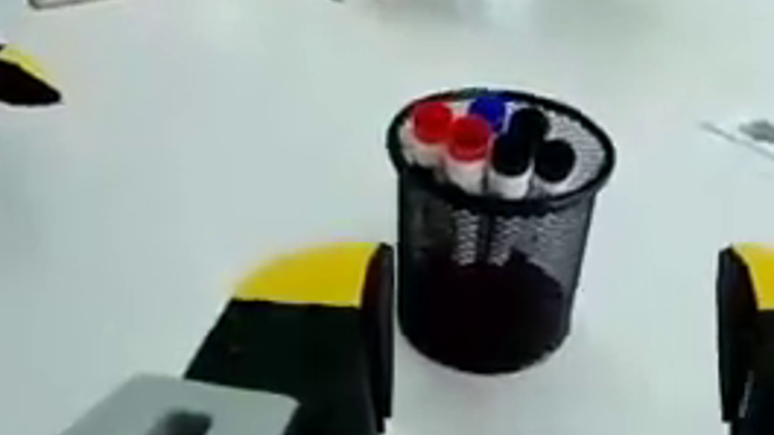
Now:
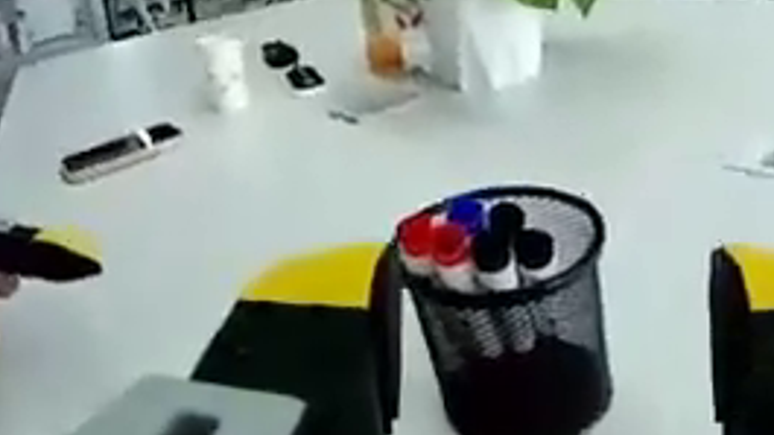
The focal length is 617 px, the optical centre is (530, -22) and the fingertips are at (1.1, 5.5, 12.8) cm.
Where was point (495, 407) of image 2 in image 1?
[453, 318]
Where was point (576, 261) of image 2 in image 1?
[582, 184]
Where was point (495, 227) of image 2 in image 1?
[514, 132]
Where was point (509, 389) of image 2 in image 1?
[472, 302]
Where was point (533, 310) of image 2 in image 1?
[528, 225]
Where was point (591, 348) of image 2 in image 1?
[558, 278]
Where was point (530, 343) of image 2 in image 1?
[504, 257]
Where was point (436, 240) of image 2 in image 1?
[456, 132]
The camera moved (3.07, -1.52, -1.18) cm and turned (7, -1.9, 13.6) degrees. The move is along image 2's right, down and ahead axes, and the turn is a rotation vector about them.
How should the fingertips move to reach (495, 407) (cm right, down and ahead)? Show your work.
Match in image 1: (453, 318)
Lens distortion: too large to triangulate
Estimated depth ≈ 21.1 cm
Right of the camera ≈ -1.5 cm
Down from the camera ≈ 17.9 cm
From the fingertips = (right, down, depth) - fingertips = (-1.5, 17.9, 21.1) - (1.1, 5.5, 12.8) = (-2.6, 12.4, 8.3) cm
Would closing now pinch that exact spot? no
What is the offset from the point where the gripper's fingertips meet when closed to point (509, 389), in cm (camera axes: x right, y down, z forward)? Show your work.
Match in image 1: (472, 302)
Lens distortion: too large to triangulate
Estimated depth ≈ 20.9 cm
Right of the camera ≈ -0.9 cm
Down from the camera ≈ 16.7 cm
From the fingertips = (right, down, depth) - fingertips = (-0.9, 16.7, 20.9) - (1.1, 5.5, 12.8) = (-2.0, 11.2, 8.1) cm
Would closing now pinch that exact spot? no
